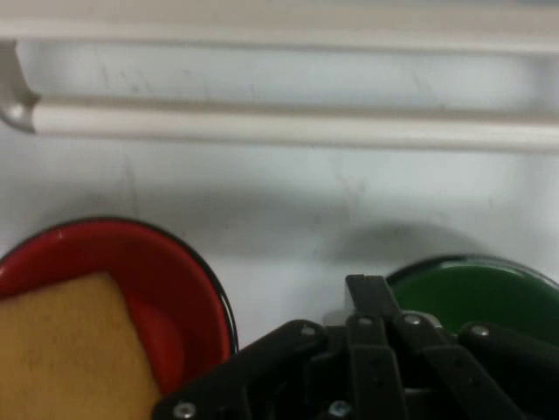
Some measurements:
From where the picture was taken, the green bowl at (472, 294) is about 31.1 cm away.
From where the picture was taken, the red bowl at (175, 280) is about 31.6 cm away.
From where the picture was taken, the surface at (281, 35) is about 21.8 cm away.
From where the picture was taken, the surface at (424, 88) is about 37.9 cm away.
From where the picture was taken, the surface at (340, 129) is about 24.6 cm away.
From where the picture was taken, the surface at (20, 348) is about 28.8 cm away.
